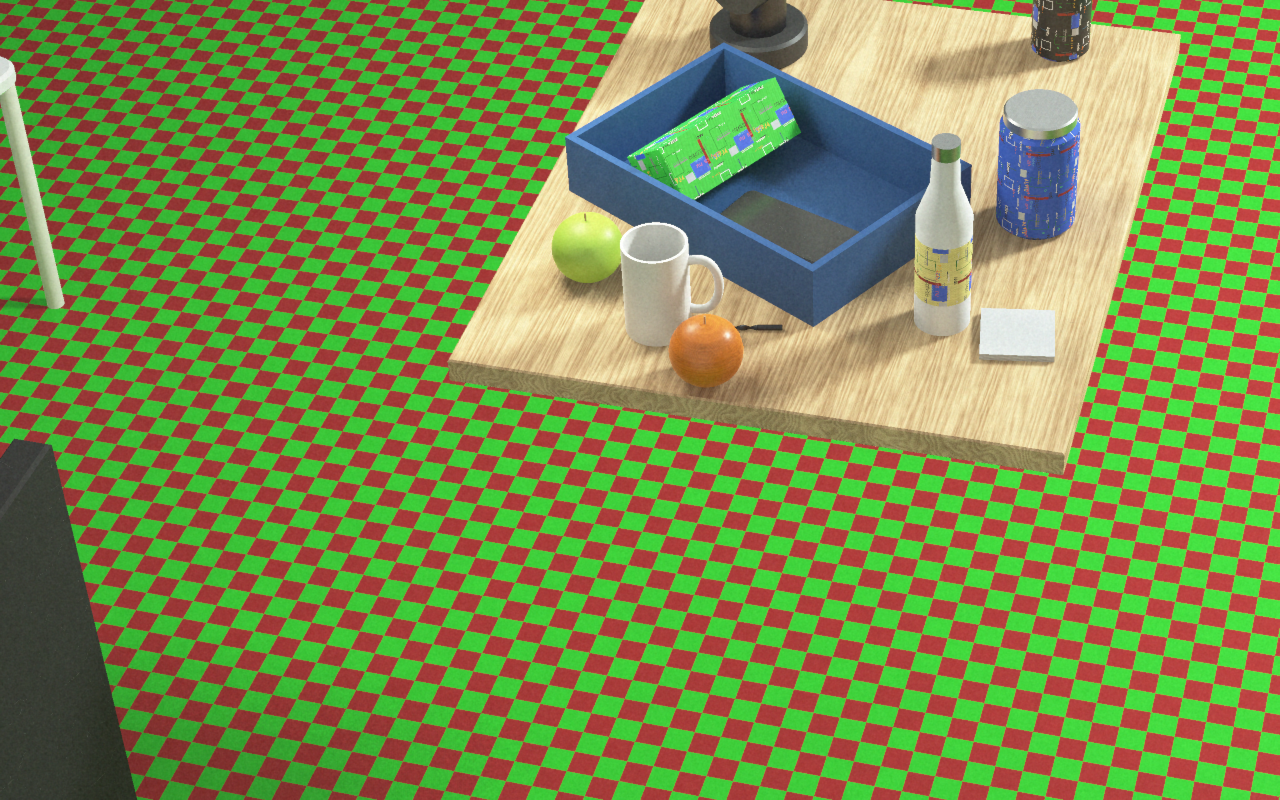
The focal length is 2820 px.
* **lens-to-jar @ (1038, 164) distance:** 3.06 m
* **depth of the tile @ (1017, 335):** 2.99 m
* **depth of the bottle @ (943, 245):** 2.93 m
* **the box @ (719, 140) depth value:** 3.18 m
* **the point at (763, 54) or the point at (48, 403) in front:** the point at (763, 54)
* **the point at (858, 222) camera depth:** 3.16 m
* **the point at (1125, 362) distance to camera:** 4.39 m
